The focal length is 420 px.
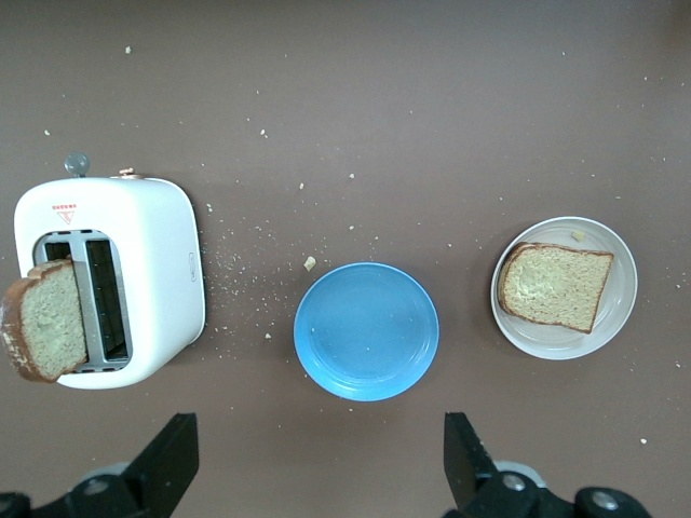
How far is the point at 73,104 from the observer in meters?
0.546

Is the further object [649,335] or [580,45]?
[649,335]

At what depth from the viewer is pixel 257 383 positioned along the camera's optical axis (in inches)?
23.91

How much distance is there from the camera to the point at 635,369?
0.598m

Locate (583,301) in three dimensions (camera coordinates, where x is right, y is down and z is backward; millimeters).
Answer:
(320, 52, -567)

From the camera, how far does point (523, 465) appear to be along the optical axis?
62.0cm

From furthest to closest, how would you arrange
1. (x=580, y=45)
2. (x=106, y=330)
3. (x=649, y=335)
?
(x=649, y=335) → (x=580, y=45) → (x=106, y=330)

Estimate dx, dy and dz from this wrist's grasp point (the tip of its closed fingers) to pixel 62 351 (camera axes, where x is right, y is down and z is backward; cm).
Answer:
(-26.7, 2.2, -23.6)

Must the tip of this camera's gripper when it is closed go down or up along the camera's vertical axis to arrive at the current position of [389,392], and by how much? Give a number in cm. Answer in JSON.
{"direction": "down", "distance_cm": 11.8}

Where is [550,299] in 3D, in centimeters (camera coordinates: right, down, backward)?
(27.6, 4.9, -57.3)

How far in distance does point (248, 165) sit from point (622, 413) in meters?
0.642

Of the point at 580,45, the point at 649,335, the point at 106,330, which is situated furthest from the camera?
the point at 649,335

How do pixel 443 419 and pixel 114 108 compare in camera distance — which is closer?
pixel 114 108

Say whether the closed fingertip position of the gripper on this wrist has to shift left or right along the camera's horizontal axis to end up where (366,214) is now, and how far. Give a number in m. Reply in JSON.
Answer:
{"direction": "right", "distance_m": 0.034}

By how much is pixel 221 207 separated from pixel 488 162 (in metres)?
0.363

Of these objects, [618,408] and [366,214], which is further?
[618,408]

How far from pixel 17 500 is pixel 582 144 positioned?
631 mm

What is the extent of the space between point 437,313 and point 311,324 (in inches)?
6.99

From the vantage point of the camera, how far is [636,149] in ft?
1.801

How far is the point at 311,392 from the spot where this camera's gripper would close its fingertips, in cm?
46.4

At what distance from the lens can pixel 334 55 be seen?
0.535 metres

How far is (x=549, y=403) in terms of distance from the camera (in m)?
0.607

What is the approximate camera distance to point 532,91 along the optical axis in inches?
21.23

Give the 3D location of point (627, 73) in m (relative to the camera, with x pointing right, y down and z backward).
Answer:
(0.359, -0.245, -0.534)

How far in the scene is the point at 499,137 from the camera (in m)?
0.549

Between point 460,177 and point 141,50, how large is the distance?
447 millimetres

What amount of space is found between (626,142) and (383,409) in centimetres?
49.3
